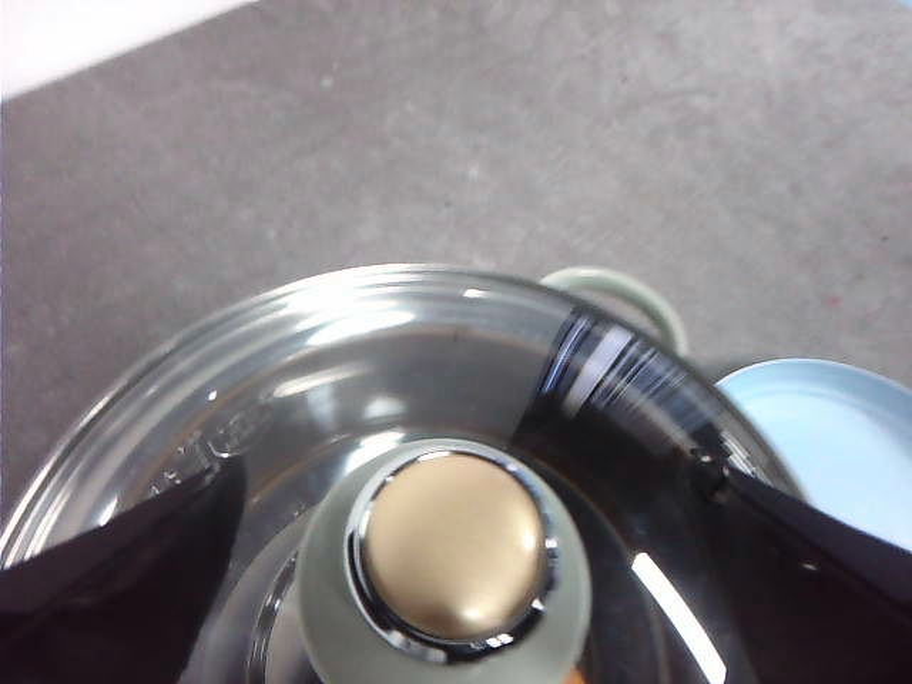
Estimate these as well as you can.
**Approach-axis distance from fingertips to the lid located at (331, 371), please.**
The lid located at (331, 371) is 4.1 inches ahead.

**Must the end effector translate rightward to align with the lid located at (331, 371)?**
no

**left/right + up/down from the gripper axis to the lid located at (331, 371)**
Shift 2.0 inches to the left and 0.9 inches down.

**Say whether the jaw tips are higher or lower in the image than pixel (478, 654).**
In the image, the jaw tips appear higher than pixel (478, 654).

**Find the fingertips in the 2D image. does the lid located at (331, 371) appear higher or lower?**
In the 2D image, the lid located at (331, 371) appears higher than the fingertips.

